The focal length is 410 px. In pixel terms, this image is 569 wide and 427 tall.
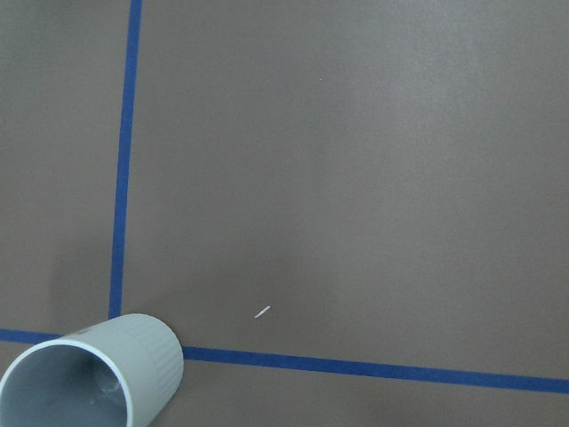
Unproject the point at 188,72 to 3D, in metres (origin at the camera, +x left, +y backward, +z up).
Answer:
(0.079, -0.337, 0.115)

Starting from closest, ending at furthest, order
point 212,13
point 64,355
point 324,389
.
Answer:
point 64,355 < point 324,389 < point 212,13

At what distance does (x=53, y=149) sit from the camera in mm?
346

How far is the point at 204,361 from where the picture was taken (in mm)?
324

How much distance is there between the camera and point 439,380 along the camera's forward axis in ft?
0.999

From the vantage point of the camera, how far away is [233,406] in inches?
12.58

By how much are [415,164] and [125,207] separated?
0.234 meters

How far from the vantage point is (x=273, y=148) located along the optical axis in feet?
1.072

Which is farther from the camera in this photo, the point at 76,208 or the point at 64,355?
the point at 76,208

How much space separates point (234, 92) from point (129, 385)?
224mm

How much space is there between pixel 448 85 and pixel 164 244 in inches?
10.07

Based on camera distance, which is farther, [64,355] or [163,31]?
[163,31]

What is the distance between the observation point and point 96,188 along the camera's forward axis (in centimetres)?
34.1

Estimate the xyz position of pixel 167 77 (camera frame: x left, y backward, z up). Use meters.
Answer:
(0.097, -0.339, 0.111)

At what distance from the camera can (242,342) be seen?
0.321m

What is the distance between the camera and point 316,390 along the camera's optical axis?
0.314 meters

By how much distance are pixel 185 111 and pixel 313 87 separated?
0.106 m

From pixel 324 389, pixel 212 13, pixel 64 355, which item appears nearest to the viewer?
pixel 64 355

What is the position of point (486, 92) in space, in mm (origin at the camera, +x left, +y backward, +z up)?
(-154, -312, 91)

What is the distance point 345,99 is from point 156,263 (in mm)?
200

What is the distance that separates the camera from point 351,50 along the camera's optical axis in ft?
1.063

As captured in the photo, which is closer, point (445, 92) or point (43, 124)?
point (445, 92)

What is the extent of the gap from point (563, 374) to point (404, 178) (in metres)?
0.182
